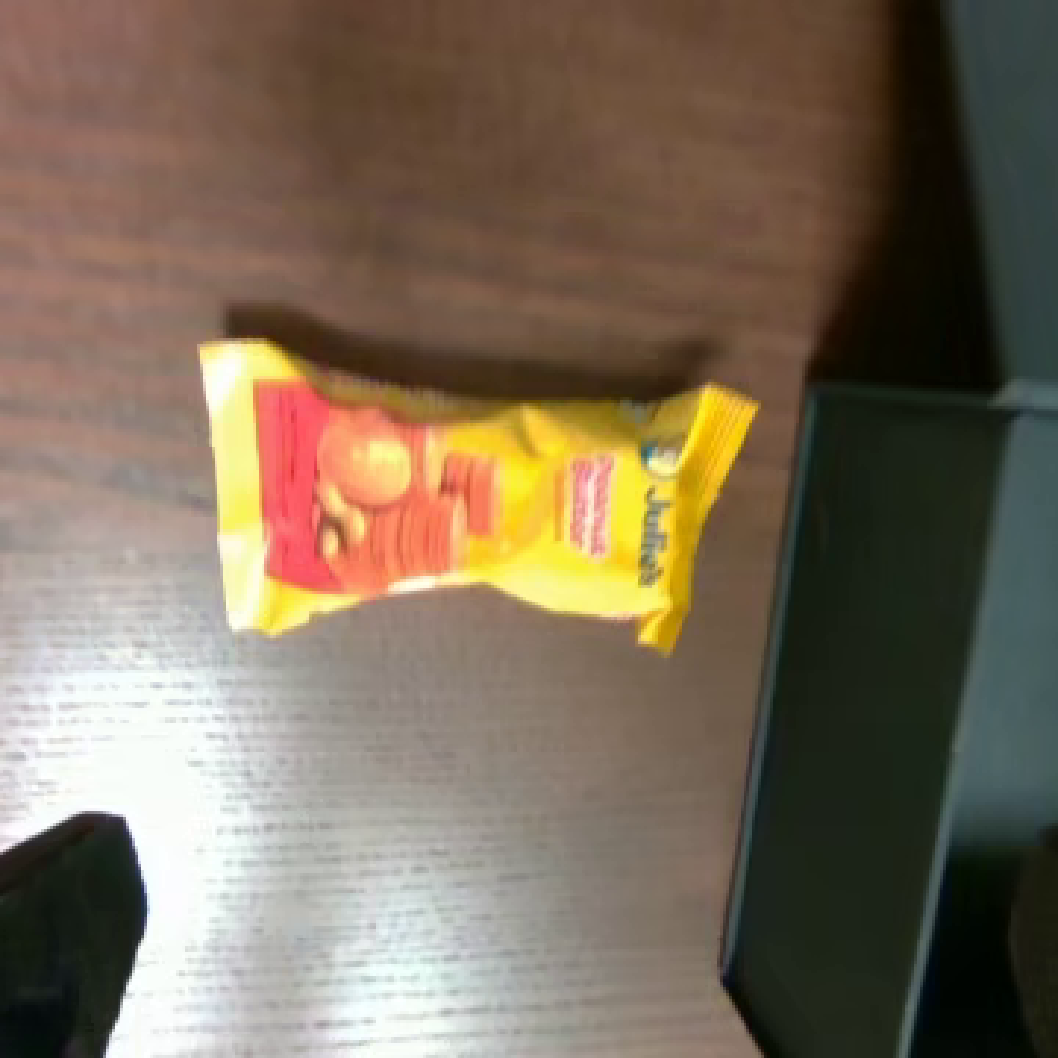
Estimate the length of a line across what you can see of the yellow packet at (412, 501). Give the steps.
Real span ≈ 11.2 cm
Opposite edges: (217, 482), (700, 530)
Span in pixels = √((700 - 217)² + (530 - 482)²) = 485 px
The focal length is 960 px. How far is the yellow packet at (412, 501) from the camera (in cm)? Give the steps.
Distance = focal length · real span / span in pixels = 960 · 11.2 / 485 = 22.2 cm
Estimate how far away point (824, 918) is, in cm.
23.5
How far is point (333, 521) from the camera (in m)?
0.21
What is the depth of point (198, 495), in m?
0.23
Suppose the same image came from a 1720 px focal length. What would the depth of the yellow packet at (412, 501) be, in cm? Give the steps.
Distance = focal length · real span / span in pixels = 1720 · 11.2 / 485 = 39.7 cm
